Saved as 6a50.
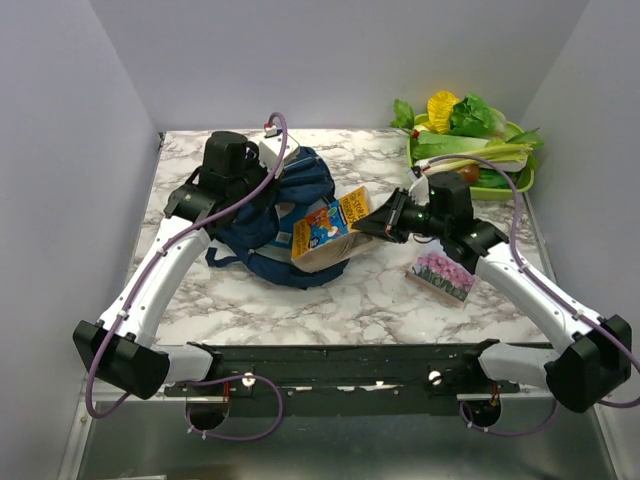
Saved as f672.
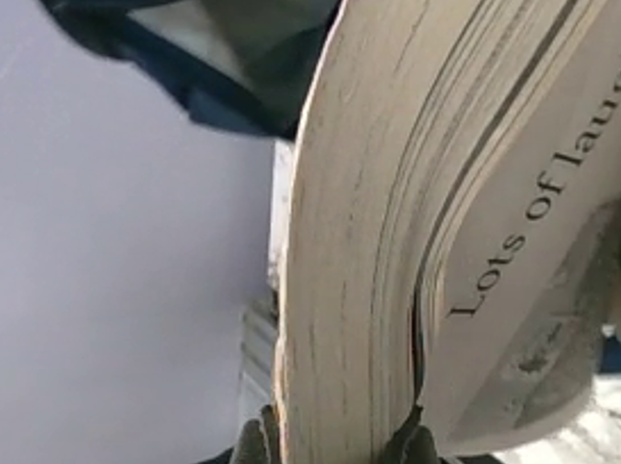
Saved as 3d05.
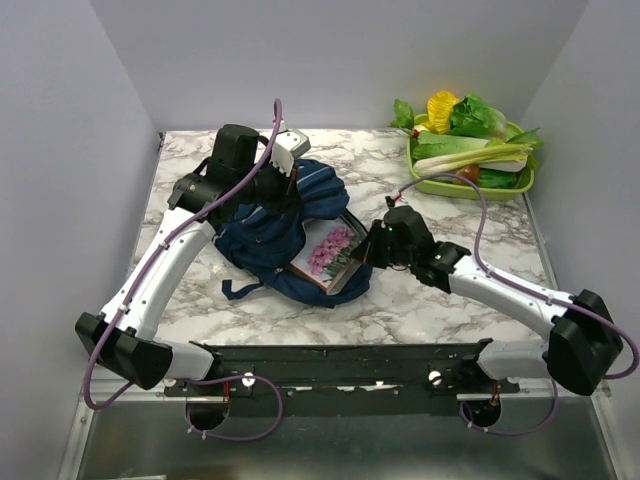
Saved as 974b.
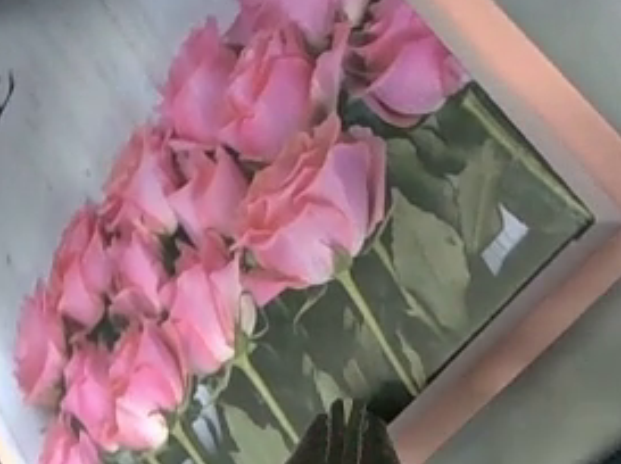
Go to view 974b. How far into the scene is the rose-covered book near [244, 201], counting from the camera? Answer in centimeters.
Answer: I'd estimate 19.4 cm.
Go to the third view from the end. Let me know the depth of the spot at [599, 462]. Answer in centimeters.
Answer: About 43.4 cm.
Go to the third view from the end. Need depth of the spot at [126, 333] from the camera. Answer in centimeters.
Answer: Its depth is about 80.1 cm.
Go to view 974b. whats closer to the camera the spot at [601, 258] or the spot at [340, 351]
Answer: The nearer one is the spot at [601, 258].
